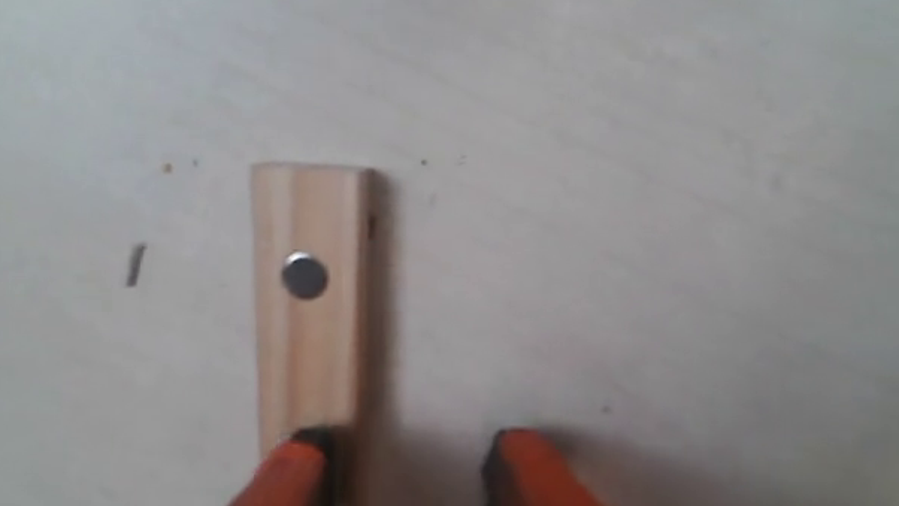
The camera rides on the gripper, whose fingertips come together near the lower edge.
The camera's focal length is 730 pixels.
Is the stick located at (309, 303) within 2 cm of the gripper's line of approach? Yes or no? no
